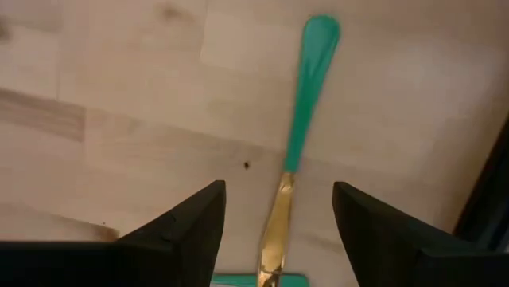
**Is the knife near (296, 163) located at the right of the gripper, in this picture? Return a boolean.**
true

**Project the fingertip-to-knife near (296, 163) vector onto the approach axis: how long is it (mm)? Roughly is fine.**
~66 mm

